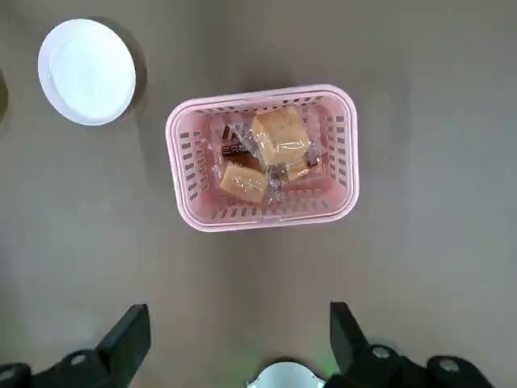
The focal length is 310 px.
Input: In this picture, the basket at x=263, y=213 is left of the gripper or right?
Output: right
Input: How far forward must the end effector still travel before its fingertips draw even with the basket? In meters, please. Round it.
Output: 0.36
